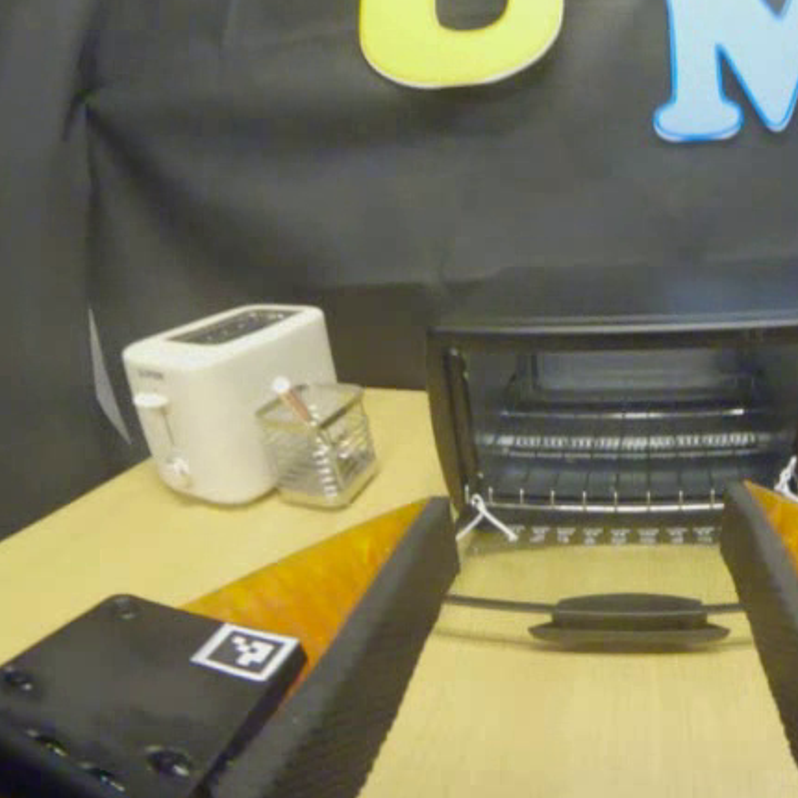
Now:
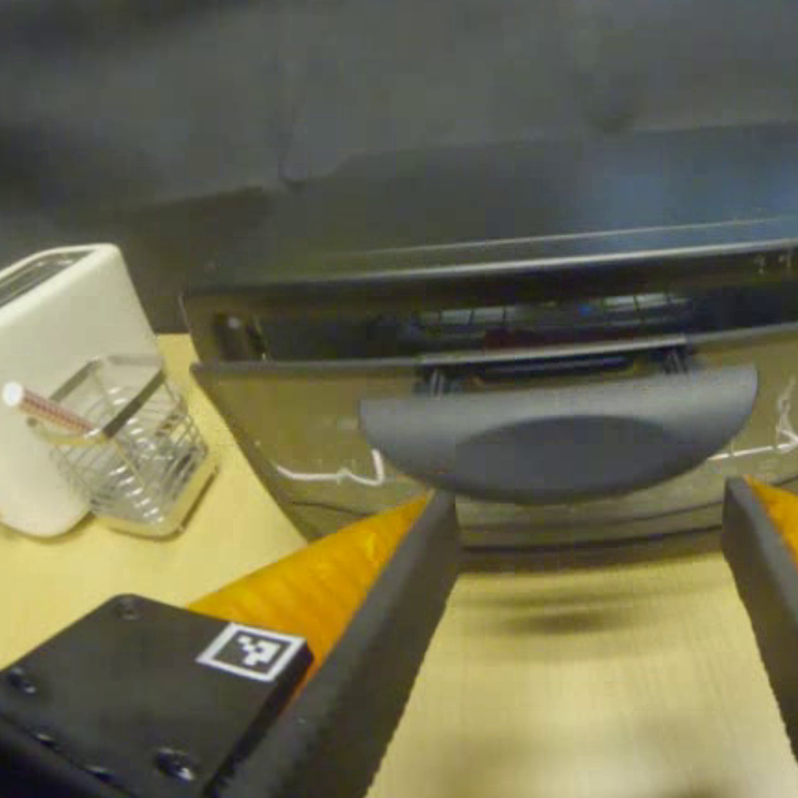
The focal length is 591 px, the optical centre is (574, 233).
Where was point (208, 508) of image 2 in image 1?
[370, 492]
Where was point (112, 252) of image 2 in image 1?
[316, 313]
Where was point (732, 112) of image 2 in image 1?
[781, 241]
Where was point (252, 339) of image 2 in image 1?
[461, 364]
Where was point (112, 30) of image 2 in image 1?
[307, 144]
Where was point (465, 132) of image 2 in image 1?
[581, 251]
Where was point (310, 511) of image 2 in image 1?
[468, 471]
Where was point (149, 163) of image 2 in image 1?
[331, 251]
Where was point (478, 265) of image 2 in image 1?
[593, 328]
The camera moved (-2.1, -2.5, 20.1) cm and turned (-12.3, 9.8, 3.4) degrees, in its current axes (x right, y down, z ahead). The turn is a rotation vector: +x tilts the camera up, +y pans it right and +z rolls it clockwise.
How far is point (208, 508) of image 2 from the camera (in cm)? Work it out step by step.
In image 1: (370, 492)
Lens distortion: too large to triangulate
Depth by eye ≈ 32.2 cm
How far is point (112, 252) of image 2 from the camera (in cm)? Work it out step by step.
In image 1: (316, 313)
Lens distortion: too large to triangulate
Depth by eye ≈ 38.3 cm
